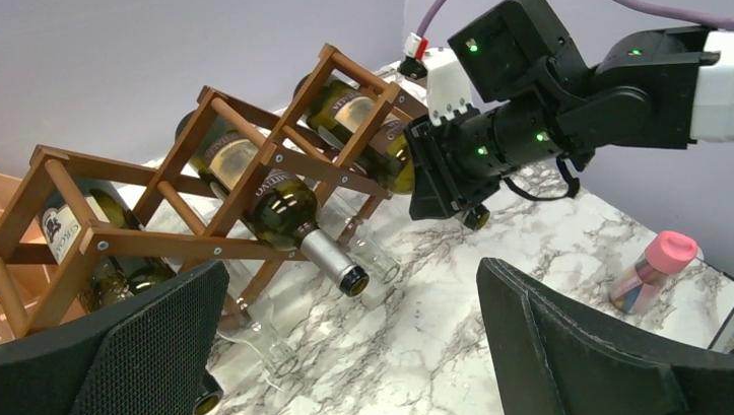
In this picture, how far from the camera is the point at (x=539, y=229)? The point at (x=539, y=229) lies at roughly 65.2 cm from the camera.
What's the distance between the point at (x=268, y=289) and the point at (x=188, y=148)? The segment joining the point at (x=268, y=289) and the point at (x=188, y=148) has a length of 20.1 cm.
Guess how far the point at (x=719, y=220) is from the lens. Along the camera's viewing axis, the point at (x=719, y=220) is 62.8 cm out.
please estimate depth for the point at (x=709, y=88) The camera is separated from the point at (x=709, y=88) by 25.1 cm.
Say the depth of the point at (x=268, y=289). Along the camera's viewing axis, the point at (x=268, y=289) is 55.8 cm out.
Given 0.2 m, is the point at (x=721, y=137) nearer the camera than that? Nope
